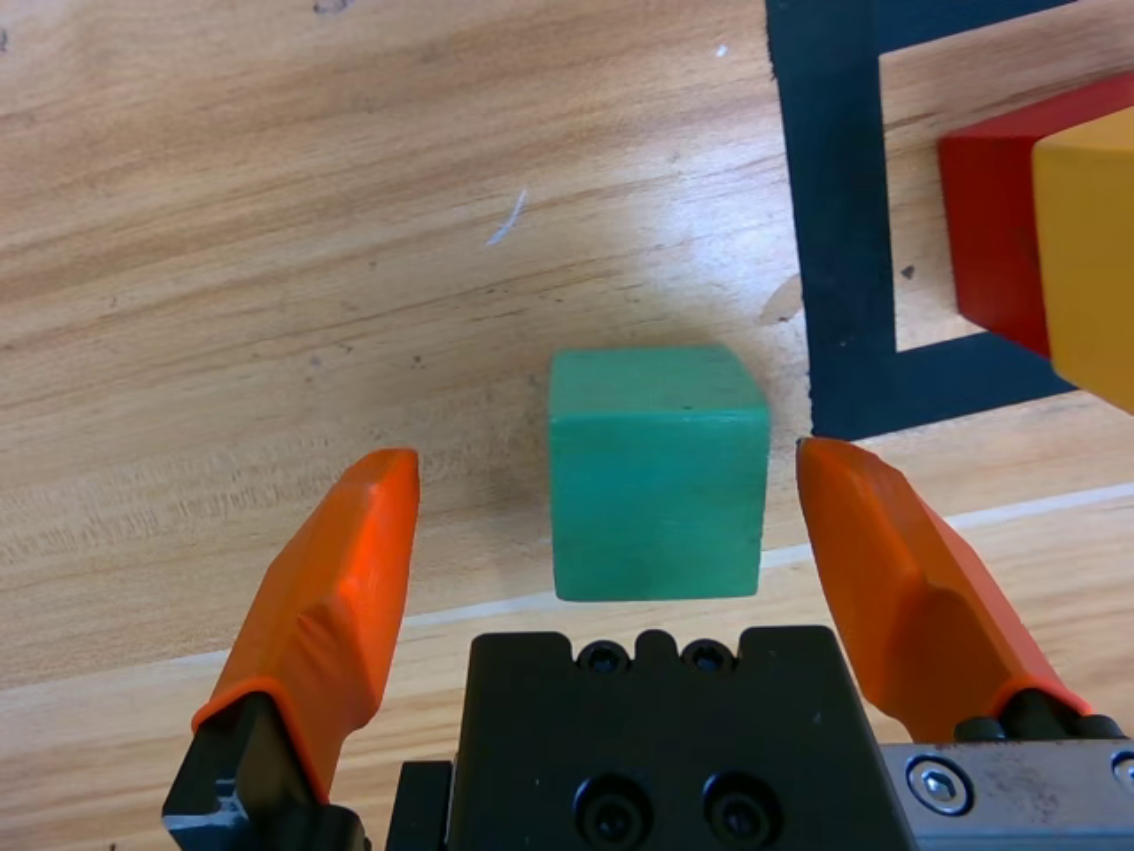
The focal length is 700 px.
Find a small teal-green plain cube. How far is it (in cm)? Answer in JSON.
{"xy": [660, 470], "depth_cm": 12.7}
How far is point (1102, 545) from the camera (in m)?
0.179
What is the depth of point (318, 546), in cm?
10.4
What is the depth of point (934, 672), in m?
0.096
